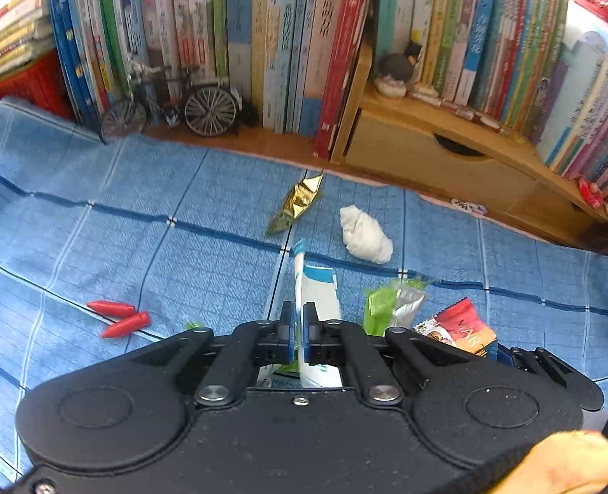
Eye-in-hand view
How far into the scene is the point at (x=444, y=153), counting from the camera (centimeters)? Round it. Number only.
27
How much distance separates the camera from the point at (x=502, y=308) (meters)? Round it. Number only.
0.25
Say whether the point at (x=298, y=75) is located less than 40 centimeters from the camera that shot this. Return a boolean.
True
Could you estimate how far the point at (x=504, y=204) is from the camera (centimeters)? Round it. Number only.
31
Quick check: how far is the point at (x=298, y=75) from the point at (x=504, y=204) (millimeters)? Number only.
293
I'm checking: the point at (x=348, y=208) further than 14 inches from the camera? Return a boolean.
False
